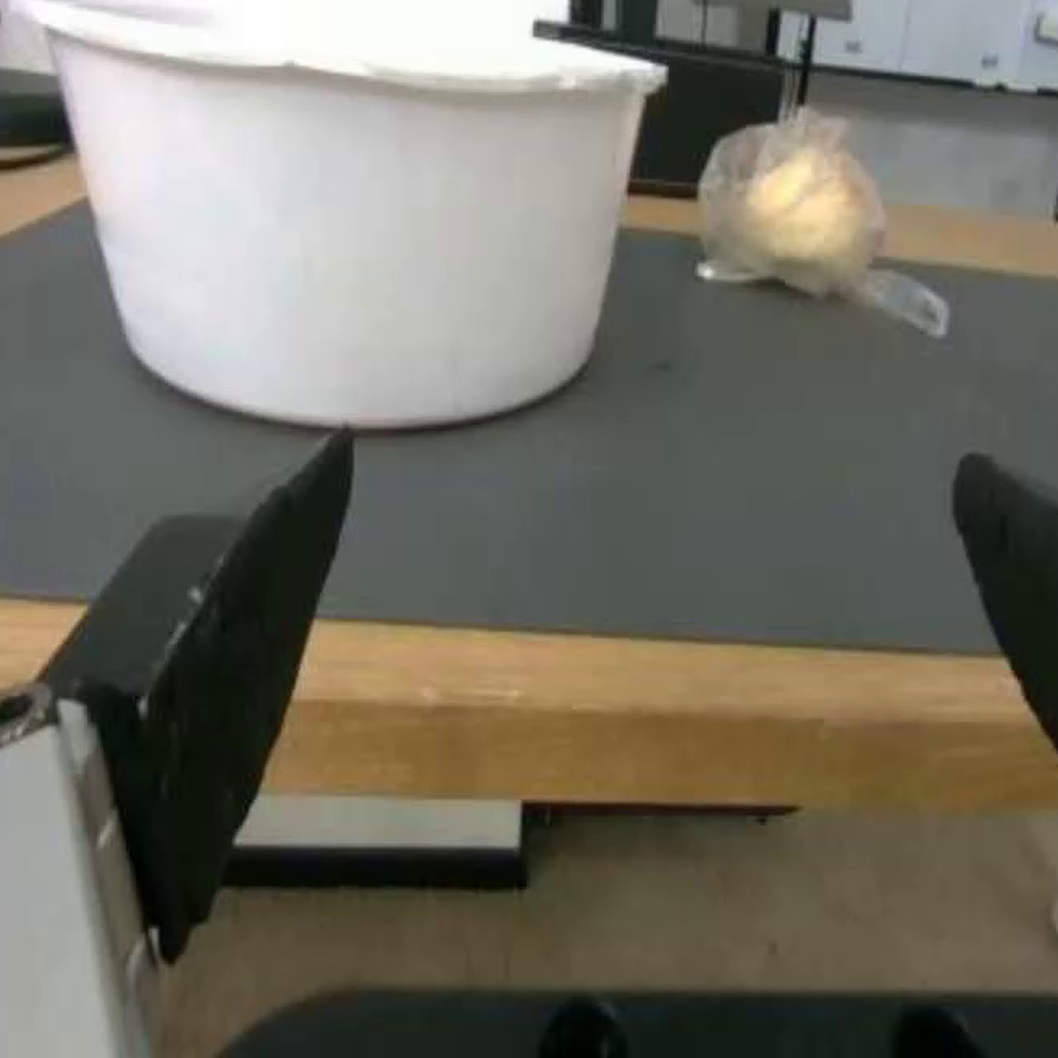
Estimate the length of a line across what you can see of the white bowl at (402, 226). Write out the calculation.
Real span ≈ 18.5 cm
Edges: (90, 203), (615, 243)
Apparent span = √((615 − 90)² + (243 − 203)²) = 527 px
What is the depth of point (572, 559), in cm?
23.6
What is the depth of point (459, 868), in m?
1.066
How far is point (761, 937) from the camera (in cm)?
107.0
